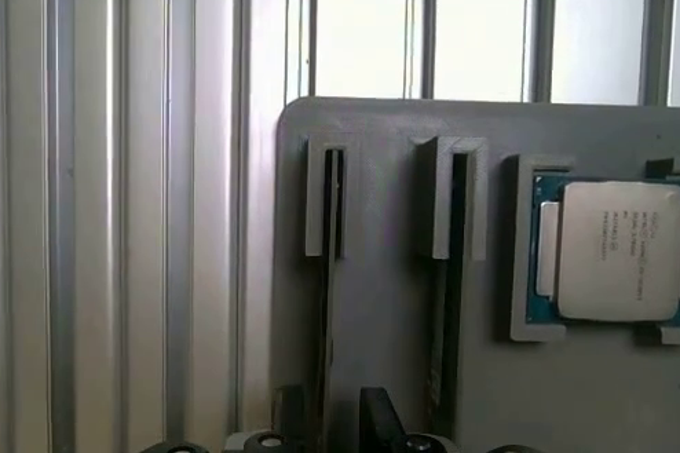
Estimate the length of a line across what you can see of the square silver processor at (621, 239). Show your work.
Real span ≈ 4.3 cm
Opposite edges: (617, 322), (625, 181)
Span in pixels = √((625 - 617)² + (322 - 181)²) = 141 px
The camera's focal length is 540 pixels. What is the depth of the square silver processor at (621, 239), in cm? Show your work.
Depth = focal length · real span / span in pixels = 540 · 4.3 / 141 = 16.5 cm
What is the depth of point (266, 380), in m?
0.18
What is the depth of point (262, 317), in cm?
18.5
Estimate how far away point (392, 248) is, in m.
0.18
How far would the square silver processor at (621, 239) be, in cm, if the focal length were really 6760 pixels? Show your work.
Depth = focal length · real span / span in pixels = 6760 · 4.3 / 141 = 206.2 cm
